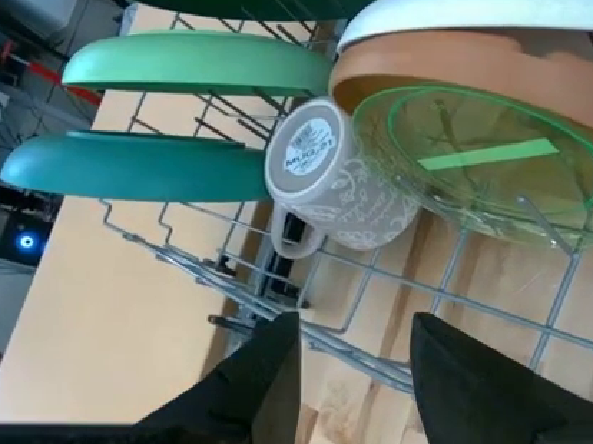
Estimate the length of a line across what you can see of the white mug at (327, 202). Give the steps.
Actual span ≈ 11.9 cm
Endpoints: (273, 136), (365, 250)
Span in the image = √((365 - 273)² + (250 - 136)²) = 146 px
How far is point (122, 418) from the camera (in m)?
0.663
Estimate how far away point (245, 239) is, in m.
0.575
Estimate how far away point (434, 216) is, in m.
0.413
